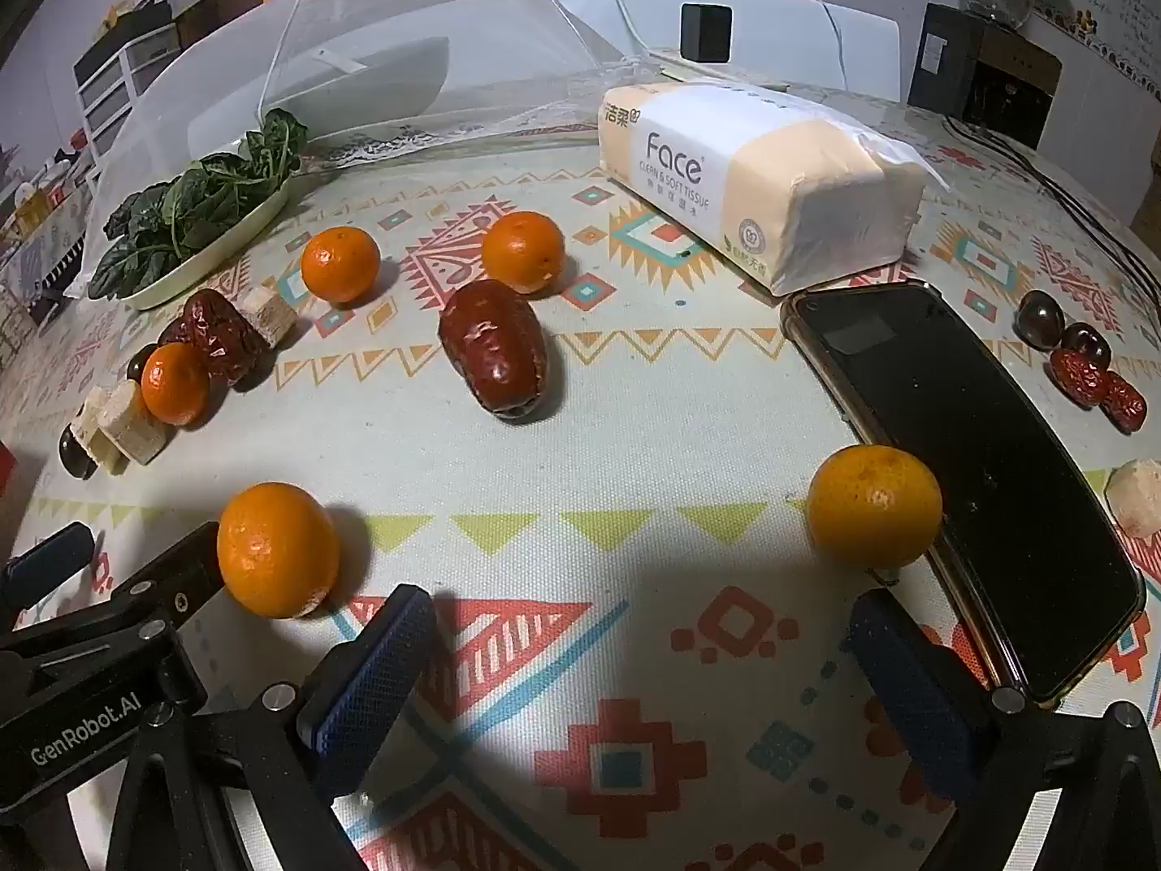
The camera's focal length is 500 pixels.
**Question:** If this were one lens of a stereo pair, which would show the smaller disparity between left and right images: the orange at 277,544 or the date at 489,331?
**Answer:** the date

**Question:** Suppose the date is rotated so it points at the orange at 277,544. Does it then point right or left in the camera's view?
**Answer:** left

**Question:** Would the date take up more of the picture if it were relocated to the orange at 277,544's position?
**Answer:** yes

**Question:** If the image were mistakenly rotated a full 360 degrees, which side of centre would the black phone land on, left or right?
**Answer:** right

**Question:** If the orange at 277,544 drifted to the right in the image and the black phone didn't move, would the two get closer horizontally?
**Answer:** yes

